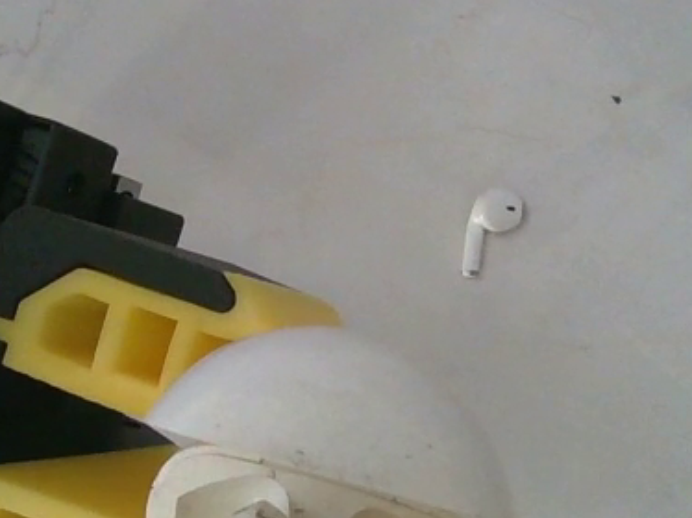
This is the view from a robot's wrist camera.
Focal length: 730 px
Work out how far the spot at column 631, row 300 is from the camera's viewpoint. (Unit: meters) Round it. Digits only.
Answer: 0.24
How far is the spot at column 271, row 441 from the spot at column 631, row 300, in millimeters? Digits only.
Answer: 192
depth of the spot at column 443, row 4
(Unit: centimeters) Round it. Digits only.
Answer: 29
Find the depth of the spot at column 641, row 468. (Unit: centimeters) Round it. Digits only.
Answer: 24
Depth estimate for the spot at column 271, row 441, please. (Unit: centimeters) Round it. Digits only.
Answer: 8
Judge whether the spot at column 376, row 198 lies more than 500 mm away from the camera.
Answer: Nope
